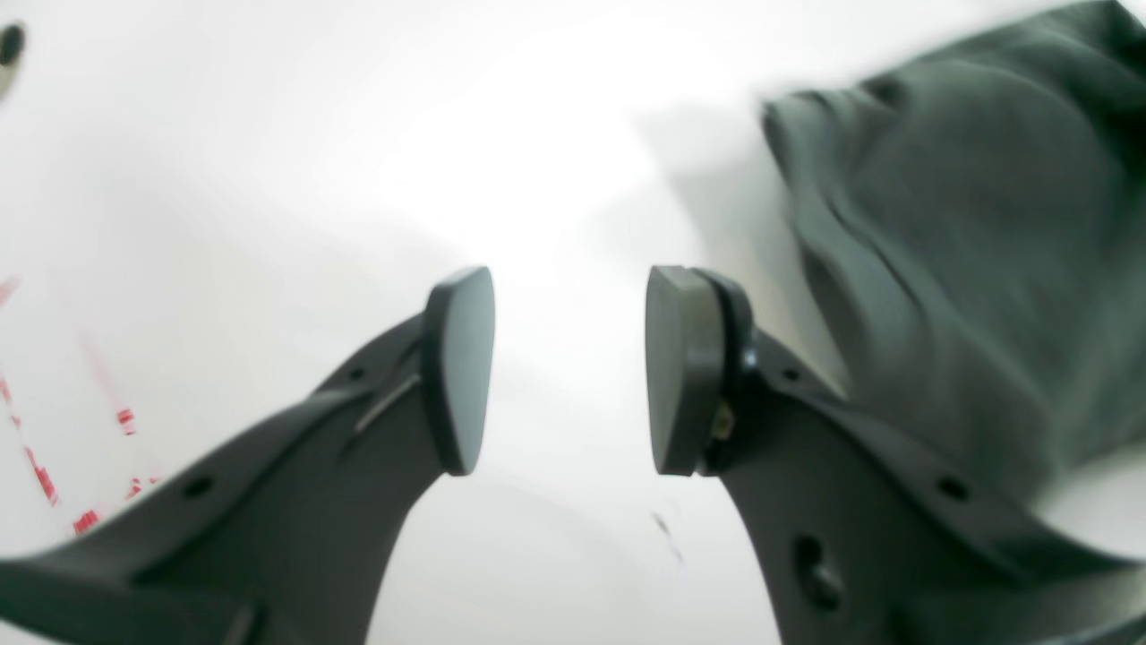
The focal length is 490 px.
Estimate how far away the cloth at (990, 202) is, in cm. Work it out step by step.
Physical size ≈ 18.1 cm
Opposite edges: (945, 48), (1069, 474)
Size in the image = √((1069 - 945)² + (474 - 48)²) = 444 px
Depth = focal length · physical size / size in the image = 490 · 18.1 / 444 = 20.0 cm
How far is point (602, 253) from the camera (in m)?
0.225
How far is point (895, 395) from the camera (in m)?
0.199
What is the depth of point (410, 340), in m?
0.093
